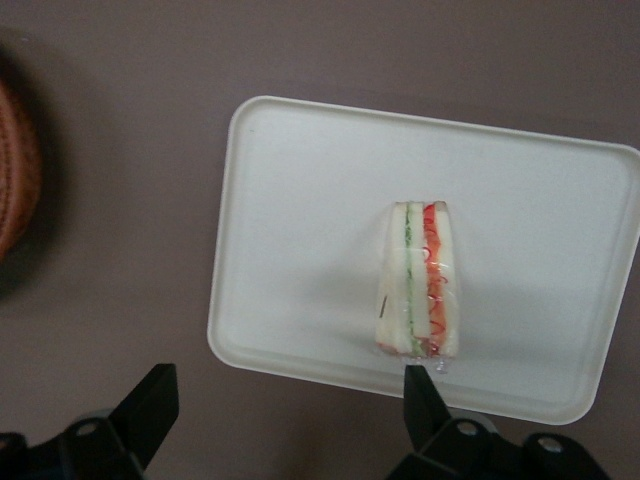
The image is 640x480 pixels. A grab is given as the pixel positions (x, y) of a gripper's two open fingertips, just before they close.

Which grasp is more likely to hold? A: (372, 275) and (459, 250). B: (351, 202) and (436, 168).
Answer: A

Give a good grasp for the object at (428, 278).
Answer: [[373, 283], [466, 283]]

